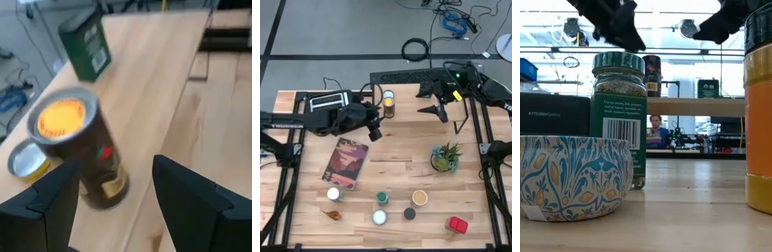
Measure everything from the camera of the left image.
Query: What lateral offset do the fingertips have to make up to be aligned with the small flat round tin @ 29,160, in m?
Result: 0.087 m left.
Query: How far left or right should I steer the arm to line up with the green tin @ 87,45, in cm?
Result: 2.4 cm left.
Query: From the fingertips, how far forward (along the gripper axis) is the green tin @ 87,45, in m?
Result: 0.213 m.
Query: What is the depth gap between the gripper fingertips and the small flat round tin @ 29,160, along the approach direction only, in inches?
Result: 5.0 in.
